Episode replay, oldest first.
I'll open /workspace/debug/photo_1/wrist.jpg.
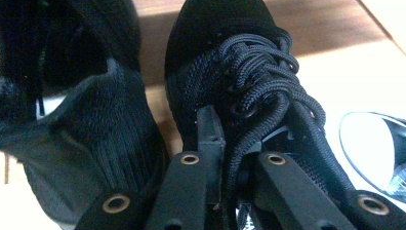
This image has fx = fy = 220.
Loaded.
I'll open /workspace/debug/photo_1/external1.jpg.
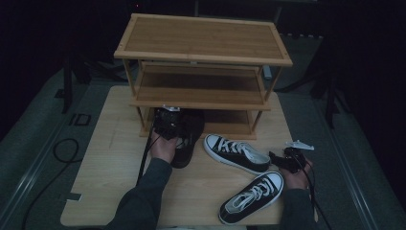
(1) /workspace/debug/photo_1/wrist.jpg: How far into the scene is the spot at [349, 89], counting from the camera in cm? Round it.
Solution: 24 cm
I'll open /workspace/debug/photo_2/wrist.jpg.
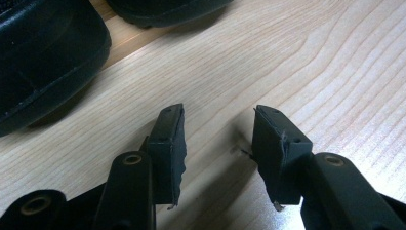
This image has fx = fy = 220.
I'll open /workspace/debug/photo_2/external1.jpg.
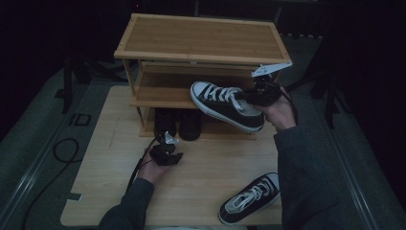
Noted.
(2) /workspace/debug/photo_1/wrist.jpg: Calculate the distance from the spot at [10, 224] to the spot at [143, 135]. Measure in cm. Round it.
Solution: 13 cm
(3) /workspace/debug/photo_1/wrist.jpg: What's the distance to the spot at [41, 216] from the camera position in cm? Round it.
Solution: 16 cm
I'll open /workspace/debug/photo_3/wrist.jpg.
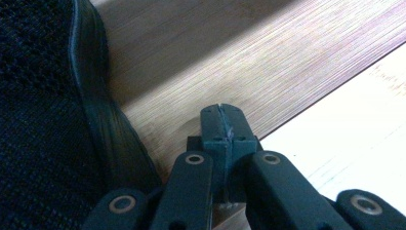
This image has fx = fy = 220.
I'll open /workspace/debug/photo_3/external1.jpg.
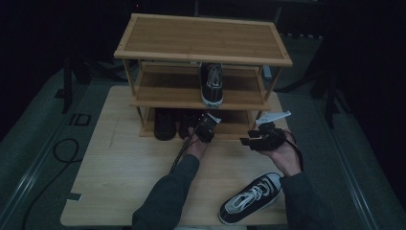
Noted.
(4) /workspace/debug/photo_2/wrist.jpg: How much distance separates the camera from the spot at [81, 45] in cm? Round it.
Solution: 9 cm
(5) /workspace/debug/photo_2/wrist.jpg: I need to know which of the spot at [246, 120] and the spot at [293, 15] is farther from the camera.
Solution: The spot at [293, 15]
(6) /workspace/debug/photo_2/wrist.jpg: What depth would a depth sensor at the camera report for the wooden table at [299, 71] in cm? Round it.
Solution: 13 cm
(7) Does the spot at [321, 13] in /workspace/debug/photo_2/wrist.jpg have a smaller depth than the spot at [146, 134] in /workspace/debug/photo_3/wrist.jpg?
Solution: No
